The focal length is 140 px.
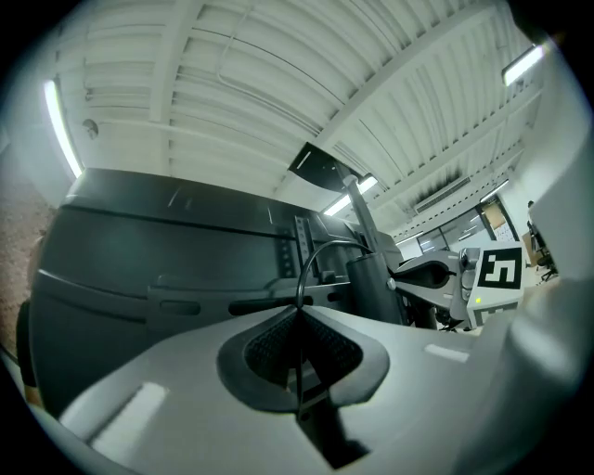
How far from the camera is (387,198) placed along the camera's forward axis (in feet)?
7.173

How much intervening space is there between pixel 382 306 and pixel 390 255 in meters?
0.520

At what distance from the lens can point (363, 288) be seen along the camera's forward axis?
0.144 m

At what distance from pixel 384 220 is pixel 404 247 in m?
2.218

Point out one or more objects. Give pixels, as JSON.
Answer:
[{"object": "thin black cable", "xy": [315, 254]}]

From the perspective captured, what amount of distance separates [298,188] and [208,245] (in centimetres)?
173.8

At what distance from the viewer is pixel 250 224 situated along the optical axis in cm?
24.4

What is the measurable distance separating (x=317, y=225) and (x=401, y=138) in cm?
194.8

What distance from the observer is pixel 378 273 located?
0.140 metres

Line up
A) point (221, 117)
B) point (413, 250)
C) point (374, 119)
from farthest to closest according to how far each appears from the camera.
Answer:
point (413, 250)
point (374, 119)
point (221, 117)

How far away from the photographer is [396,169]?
1.743 metres

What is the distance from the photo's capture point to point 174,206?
0.603 feet

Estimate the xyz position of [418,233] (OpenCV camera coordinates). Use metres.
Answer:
(4.255, -0.164, 4.007)

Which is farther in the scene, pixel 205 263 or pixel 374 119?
pixel 374 119

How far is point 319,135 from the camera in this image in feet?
4.009

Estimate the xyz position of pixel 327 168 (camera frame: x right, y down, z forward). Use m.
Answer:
(0.092, -0.210, 0.390)

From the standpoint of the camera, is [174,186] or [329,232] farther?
[329,232]

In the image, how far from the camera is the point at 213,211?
8.67 inches
